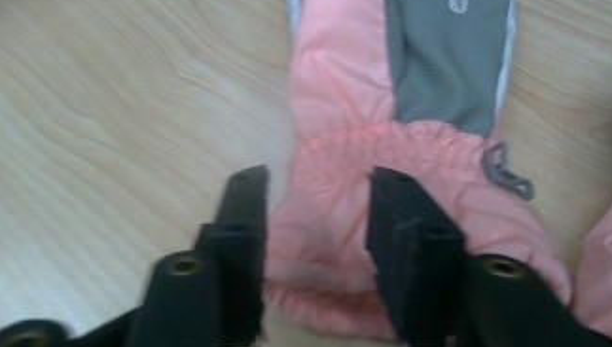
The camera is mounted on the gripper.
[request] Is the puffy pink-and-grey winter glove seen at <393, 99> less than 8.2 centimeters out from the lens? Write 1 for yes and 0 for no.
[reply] 0
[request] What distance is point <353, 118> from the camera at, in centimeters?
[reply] about 15 centimeters
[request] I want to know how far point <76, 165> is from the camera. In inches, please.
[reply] about 7 inches
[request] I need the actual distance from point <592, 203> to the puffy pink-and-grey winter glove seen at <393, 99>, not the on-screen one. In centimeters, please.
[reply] about 10 centimeters
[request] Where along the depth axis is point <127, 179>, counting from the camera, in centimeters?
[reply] about 19 centimeters
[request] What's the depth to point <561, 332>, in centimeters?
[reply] about 6 centimeters
